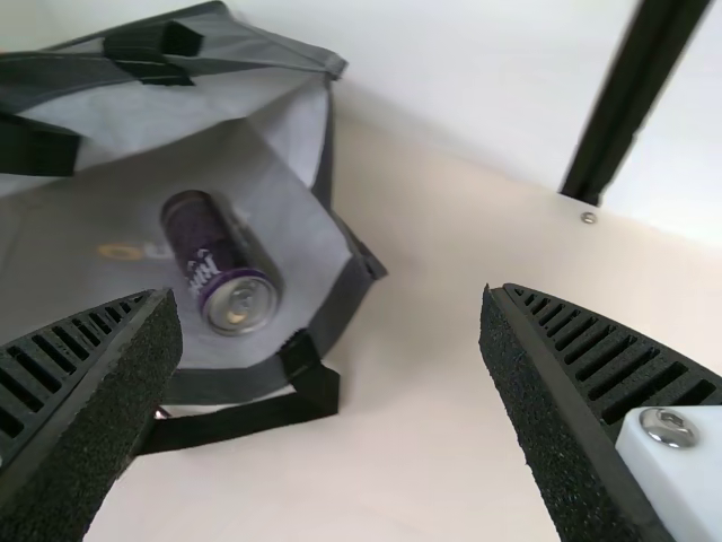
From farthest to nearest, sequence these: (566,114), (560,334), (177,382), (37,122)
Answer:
(566,114) → (177,382) → (37,122) → (560,334)

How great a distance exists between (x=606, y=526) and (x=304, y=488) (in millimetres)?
299

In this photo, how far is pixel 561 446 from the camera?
2.80 inches

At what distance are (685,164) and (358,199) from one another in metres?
0.293

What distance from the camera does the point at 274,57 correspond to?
21.3 centimetres

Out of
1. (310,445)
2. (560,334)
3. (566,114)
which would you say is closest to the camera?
(560,334)

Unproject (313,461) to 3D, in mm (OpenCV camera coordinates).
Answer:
(-36, 142, 330)

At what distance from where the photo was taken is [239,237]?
355mm

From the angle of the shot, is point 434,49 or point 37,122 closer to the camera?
point 37,122

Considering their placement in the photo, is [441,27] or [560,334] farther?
[441,27]

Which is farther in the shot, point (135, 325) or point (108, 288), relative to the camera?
point (108, 288)

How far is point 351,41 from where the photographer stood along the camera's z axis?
0.458 m

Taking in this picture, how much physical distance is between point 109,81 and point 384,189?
300mm

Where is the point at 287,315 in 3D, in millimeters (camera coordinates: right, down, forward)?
(-55, 33, 327)

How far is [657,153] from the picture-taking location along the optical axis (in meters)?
0.371

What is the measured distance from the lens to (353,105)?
0.524m

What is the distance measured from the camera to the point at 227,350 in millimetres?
315

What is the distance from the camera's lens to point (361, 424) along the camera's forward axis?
13.48 inches

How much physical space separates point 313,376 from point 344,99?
353mm

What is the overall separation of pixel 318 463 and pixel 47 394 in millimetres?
284

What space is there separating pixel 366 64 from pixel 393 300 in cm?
25.7

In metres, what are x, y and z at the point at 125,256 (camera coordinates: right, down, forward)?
(-0.216, -0.012, 0.403)

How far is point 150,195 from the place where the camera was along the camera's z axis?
0.470m
